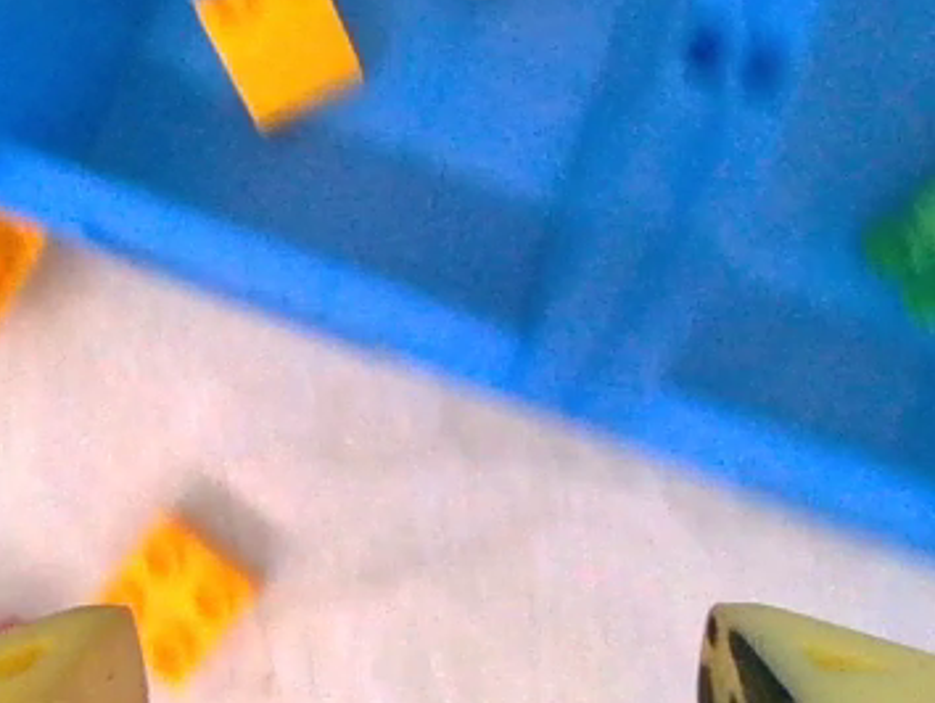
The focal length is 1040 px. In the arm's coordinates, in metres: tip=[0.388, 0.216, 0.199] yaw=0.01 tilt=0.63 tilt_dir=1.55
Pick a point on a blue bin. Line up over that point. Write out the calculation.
Blue bin: at (640, 326)
Spot straight below the gripper: (408, 517)
Error right in the image ≈ 0.043 m
Error up in the image ≈ 0.040 m
Image right, in the arm's axes = (cos(yaw), sin(yaw)) = (cos(0.01), sin(0.01)) = (1.000, 0.010)
Image up, in the arm's axes = (-sin(yaw), cos(yaw)) = (-0.010, 1.000)
Move = error right · image right + error up · image up = 0.043 · (1.000, 0.010) + 0.040 · (-0.010, 1.000) = (0.043, 0.040) m
New position = tip + move = (0.388, 0.216) + (0.043, 0.040) = (0.431, 0.256) m
Length of the move = √(0.043² + 0.040²) = 0.059 m
Lined up already (within 0.02 m)? 0.059 ≥ 0.02, so no
